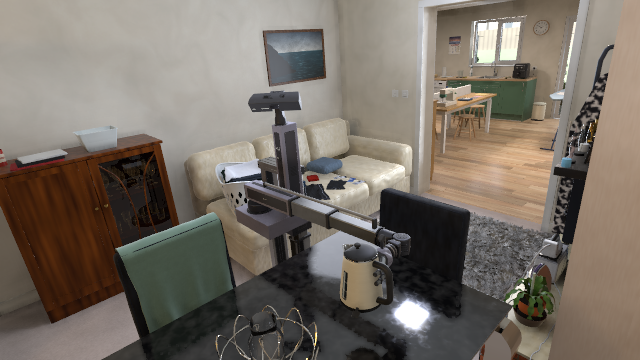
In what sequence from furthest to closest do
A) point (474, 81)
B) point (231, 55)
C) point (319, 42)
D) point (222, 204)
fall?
point (474, 81) > point (319, 42) > point (231, 55) > point (222, 204)

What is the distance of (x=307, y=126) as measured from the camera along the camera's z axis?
166.18 inches

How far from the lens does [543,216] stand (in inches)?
132.92

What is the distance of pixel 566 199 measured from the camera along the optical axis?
2934 millimetres

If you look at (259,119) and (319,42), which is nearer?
(259,119)

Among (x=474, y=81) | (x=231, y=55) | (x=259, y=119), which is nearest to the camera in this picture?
(x=231, y=55)

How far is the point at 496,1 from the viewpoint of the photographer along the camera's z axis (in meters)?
7.574

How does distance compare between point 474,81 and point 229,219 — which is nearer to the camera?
point 229,219

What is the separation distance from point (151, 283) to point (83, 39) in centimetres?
234.6

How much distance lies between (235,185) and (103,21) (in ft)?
5.686

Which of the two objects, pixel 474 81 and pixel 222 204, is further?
pixel 474 81

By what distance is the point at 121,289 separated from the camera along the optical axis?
2972 mm

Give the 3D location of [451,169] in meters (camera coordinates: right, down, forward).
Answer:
(1.960, -0.157, 5.216)

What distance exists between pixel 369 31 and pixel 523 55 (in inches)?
212.04

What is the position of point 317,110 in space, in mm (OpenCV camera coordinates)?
(-33, -922, 4641)

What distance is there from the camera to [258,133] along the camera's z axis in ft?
13.444

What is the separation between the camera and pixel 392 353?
4.078 feet

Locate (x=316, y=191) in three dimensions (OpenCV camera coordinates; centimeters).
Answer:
(-3.5, 11.4, 346.2)

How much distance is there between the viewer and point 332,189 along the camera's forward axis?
3.489 m

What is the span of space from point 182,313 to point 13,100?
2.259 m

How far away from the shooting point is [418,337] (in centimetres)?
130.2

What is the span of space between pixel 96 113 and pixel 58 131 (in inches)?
12.24

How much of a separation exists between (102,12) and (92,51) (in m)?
0.326
